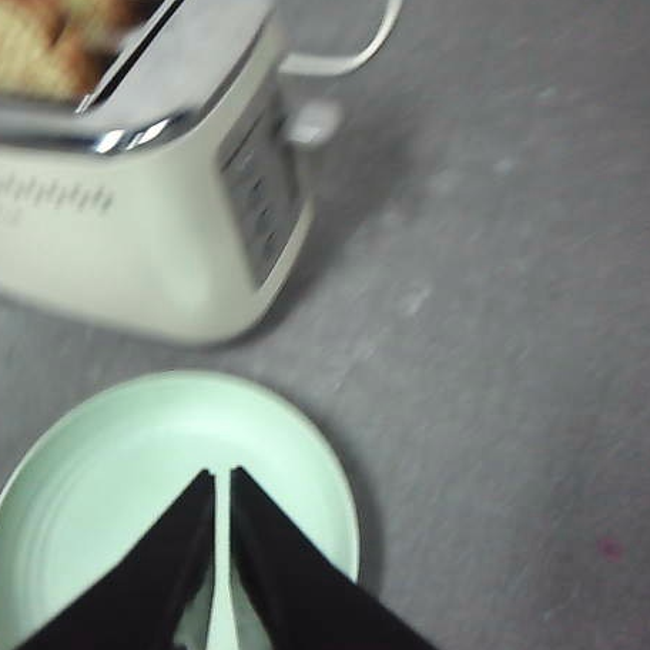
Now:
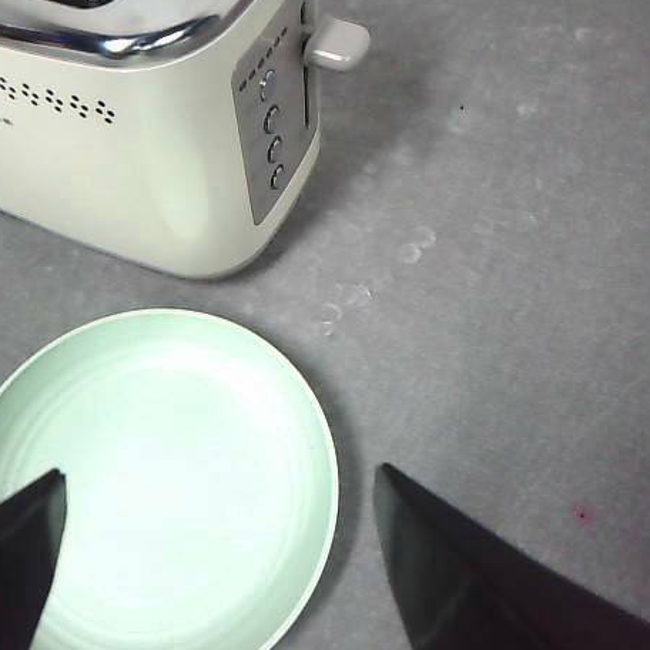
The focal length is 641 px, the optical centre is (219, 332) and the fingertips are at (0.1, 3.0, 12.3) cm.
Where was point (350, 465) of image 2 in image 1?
[370, 513]
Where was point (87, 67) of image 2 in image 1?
[82, 166]
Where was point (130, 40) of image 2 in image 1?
[117, 138]
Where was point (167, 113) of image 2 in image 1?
[157, 199]
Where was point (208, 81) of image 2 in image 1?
[192, 168]
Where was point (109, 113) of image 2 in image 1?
[105, 204]
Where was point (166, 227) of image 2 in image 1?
[170, 299]
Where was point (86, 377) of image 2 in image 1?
[104, 445]
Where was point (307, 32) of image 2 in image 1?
[282, 115]
